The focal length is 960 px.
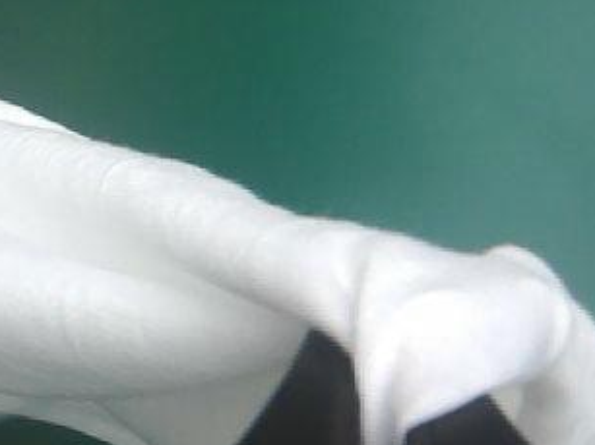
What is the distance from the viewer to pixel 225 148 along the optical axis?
0.52m

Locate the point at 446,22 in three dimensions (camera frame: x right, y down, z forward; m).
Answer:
(0.083, -0.111, 0.520)

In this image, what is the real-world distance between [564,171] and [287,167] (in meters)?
0.14

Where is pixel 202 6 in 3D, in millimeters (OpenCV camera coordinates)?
(-55, -124, 543)

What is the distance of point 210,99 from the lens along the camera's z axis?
20.67 inches

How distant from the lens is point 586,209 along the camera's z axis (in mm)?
479

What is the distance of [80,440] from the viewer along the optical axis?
18.75 inches

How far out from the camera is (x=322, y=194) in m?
0.50

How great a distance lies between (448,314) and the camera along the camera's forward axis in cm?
10.9

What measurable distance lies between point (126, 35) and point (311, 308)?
450mm

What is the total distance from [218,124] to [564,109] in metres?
0.19

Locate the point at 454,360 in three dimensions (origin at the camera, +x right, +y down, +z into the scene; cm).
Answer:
(1.6, 1.4, 10.1)

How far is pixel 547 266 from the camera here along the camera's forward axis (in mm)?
473

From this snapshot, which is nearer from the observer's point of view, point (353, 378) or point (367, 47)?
point (353, 378)

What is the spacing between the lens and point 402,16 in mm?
525

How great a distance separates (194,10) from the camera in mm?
543

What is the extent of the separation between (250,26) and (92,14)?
0.307 feet

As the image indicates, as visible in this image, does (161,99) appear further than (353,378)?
Yes

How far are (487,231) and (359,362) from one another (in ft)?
1.28

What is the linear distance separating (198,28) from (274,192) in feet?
0.36
